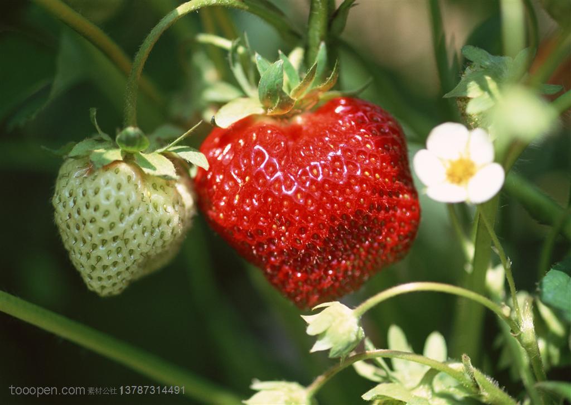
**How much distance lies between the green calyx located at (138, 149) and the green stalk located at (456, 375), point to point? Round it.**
3 inches

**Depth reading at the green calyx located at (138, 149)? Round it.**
7 inches

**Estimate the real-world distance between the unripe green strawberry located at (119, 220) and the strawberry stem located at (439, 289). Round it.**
2 inches

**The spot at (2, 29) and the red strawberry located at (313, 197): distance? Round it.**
4 inches

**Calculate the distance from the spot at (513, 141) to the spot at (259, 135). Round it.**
2 inches

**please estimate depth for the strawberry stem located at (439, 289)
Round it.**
7 inches

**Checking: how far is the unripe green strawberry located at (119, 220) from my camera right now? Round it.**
7 inches

